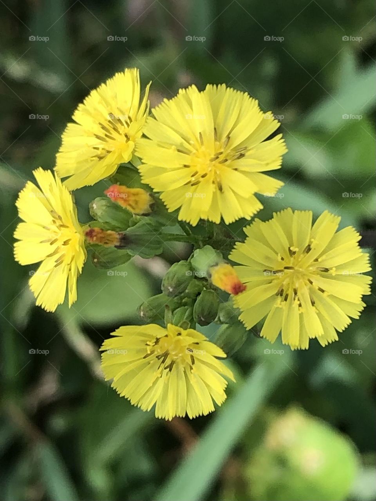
What's the range from the camera to the flower center seen at <297, 274>? Roughly is fine. 6cm
please estimate depth for the yellow flower seen at <211, 154>
Roughly is fine. 6cm
Give me the depth of the cluster of buds seen at <199, 297>. Roughly is fine. 5cm
Estimate how far from the lens the flower cluster seen at <197, 204> is. Roughly is fine. 5cm
What's the camera depth reading for the flower bud seen at <131, 199>? Roughly is fine. 5cm
What depth does the camera see the surface at <167, 389> at? Roughly is fine. 6cm
Could you tell me how far apart the cluster of buds seen at <199, 297> and the yellow flower seen at <211, 154> really are? Roughly is fine. 1cm
Less than 10cm from the camera: is that where the surface at <145, 220> is? Reply YES or NO. YES
